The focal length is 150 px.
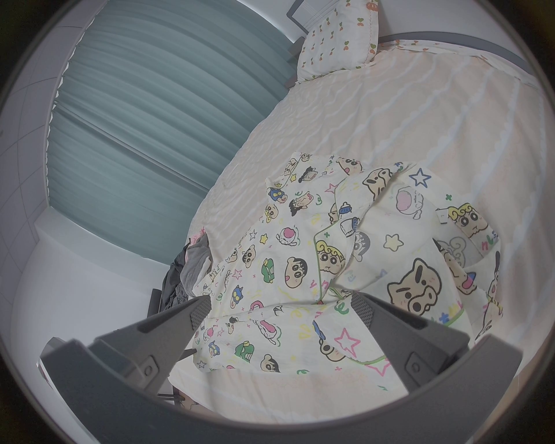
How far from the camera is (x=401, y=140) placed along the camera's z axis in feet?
0.57

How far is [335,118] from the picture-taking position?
0.33 metres

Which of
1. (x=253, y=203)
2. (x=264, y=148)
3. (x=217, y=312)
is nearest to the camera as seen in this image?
(x=217, y=312)

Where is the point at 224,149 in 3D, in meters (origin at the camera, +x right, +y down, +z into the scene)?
(-0.527, -0.728, 1.362)

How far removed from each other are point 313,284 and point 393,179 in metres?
0.18

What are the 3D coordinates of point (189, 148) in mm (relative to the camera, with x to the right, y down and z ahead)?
(-858, -732, 1255)

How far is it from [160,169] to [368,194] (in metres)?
1.80

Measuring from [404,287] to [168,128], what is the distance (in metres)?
1.77

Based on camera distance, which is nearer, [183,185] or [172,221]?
[183,185]

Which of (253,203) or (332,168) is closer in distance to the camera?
(332,168)

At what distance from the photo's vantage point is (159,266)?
2.02 metres

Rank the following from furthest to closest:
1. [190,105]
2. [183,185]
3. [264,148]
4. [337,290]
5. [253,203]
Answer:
[183,185] > [190,105] > [264,148] > [253,203] > [337,290]

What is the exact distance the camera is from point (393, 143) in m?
0.18

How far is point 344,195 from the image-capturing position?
0.665 feet

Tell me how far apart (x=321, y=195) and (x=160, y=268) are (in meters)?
2.77

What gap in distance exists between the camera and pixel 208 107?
1.08 metres

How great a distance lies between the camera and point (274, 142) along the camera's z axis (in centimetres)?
57.2

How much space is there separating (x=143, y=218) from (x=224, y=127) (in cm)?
151.0

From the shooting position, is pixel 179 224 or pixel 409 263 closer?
pixel 409 263

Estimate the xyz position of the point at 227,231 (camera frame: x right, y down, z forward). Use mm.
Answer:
(-181, 33, 536)

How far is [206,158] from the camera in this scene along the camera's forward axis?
1.37 m

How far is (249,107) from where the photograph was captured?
46.14 inches

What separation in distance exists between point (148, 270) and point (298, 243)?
2.72m
